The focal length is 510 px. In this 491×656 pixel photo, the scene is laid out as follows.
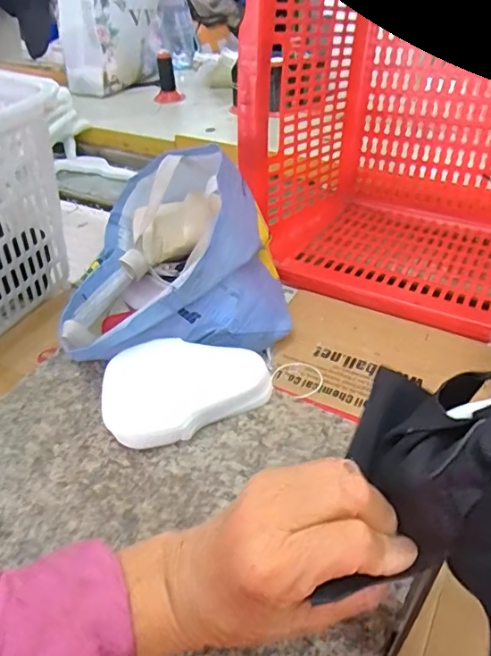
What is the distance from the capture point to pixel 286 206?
67.9 cm

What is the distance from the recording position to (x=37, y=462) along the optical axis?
0.44m

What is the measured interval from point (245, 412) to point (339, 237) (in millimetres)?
342

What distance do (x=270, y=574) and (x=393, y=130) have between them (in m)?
0.68

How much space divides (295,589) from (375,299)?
444mm

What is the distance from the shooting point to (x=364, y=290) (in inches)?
24.15

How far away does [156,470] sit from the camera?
427 mm

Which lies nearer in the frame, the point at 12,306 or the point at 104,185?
the point at 12,306

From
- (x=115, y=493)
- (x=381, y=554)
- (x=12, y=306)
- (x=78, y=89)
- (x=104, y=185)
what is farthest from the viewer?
(x=78, y=89)

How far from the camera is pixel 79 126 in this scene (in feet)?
3.29

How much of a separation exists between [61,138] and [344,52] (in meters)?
0.57

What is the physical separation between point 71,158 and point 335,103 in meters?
0.55

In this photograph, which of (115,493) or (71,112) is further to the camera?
(71,112)

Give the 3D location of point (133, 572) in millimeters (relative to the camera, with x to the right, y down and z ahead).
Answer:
(-55, 119, 250)

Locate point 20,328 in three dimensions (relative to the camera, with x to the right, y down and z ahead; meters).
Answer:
(-0.264, 0.001, 0.598)

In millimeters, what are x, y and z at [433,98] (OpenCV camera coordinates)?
(252, -307, 686)

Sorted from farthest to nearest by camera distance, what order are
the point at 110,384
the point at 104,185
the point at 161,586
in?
1. the point at 104,185
2. the point at 110,384
3. the point at 161,586

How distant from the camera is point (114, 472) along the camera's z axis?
428mm

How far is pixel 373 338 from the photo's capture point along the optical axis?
22.33 inches

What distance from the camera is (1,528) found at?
396mm

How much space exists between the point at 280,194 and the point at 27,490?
1.467 feet

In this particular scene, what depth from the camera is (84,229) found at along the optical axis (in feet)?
2.55

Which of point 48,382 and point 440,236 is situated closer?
point 48,382
